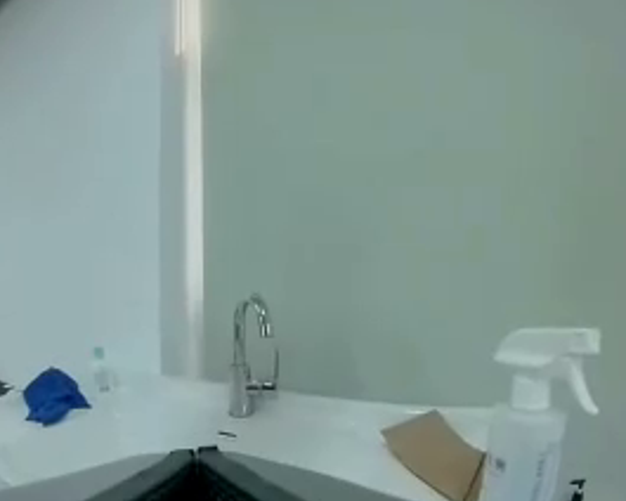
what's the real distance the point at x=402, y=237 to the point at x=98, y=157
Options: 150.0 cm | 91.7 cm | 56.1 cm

91.7 cm

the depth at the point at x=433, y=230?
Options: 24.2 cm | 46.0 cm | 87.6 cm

87.6 cm

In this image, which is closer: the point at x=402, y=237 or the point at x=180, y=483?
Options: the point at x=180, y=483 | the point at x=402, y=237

the point at x=180, y=483

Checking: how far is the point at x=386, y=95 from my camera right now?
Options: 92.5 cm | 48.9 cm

92.5 cm

